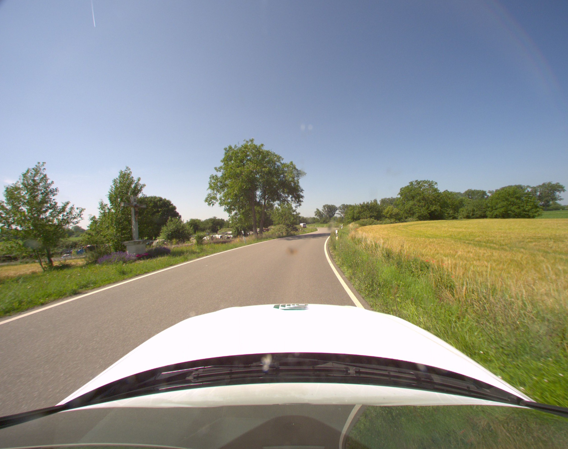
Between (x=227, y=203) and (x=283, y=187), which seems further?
(x=283, y=187)

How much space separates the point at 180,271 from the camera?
6918 mm

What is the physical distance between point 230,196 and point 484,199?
82090 mm

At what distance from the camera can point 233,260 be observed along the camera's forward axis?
29.9 ft

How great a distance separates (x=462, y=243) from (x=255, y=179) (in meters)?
19.2

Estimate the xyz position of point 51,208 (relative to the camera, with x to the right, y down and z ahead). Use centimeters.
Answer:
(-1236, -78, 1111)

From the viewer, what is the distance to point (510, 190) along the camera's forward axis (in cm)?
6266

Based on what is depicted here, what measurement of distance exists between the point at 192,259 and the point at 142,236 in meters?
6.62

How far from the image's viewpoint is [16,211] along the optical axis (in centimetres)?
1002

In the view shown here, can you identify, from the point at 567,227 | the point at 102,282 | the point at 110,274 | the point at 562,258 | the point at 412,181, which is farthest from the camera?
the point at 412,181

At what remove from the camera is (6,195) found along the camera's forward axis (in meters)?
10.6

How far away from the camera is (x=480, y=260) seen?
8730mm

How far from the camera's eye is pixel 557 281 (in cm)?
572

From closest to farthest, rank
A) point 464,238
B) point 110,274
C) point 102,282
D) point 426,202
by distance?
point 102,282
point 110,274
point 464,238
point 426,202

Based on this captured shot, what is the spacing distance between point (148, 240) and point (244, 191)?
15.1 m

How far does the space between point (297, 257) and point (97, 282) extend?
6.86 metres

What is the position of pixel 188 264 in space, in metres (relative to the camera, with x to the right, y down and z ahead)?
(-3.84, 1.56, 8.21)

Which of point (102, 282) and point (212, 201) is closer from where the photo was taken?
point (102, 282)

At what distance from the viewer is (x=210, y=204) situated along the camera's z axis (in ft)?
85.1

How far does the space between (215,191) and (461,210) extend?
278ft

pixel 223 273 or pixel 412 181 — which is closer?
pixel 223 273

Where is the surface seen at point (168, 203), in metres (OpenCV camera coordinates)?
(-33.50, -5.58, 59.54)

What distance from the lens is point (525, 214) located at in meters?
60.3
